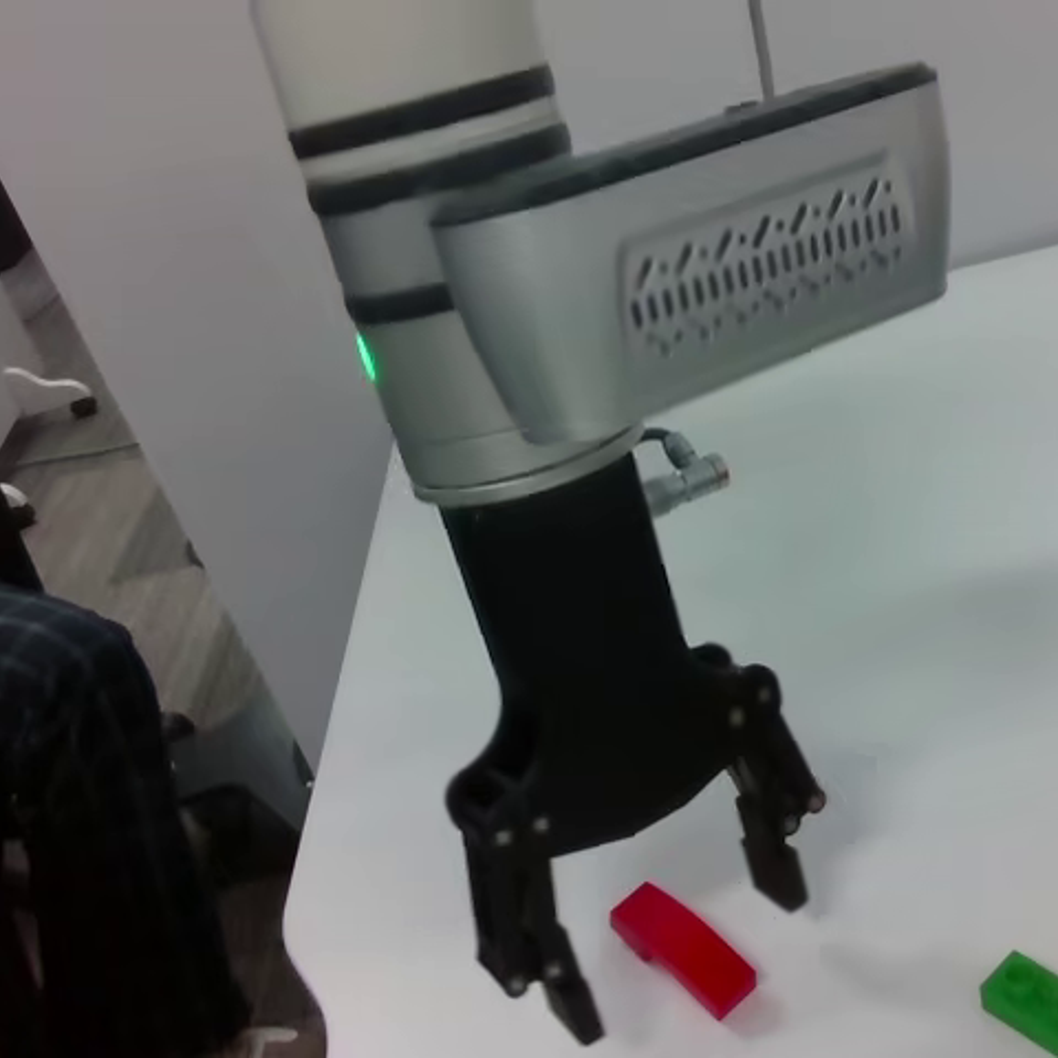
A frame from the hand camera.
Which direction, right or left, should a viewer glance to move from the red block at (657,926) over to the green block at (1039,1003) in this picture?

right

If a card slides sideways across the lens and the green block at (1039,1003) is still visible after the red block at (657,926) is hidden, which side did the card come from, right or left?

left

